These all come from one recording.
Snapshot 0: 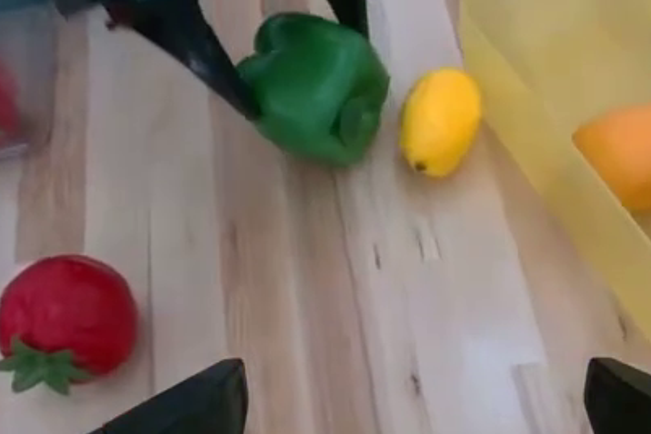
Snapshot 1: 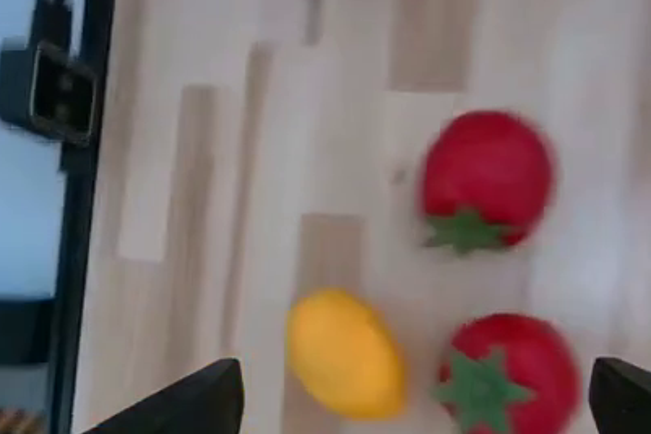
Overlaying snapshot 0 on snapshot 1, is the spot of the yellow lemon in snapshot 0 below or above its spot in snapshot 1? above
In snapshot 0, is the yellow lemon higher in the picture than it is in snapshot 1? yes
